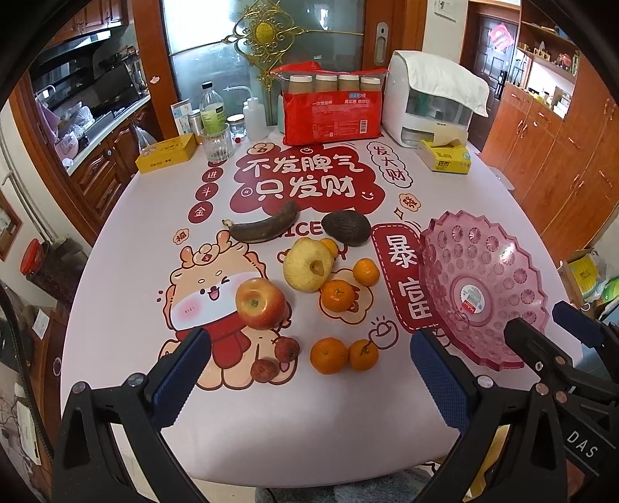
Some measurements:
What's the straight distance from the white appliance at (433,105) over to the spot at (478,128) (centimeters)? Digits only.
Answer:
268.2
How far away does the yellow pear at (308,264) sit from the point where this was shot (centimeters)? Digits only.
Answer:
30.4
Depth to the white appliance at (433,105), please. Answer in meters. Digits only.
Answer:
0.466
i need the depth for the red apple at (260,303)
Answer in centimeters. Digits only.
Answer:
28.1
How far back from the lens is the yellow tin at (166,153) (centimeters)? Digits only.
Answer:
53.8
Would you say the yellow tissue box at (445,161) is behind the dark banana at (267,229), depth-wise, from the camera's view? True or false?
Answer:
true
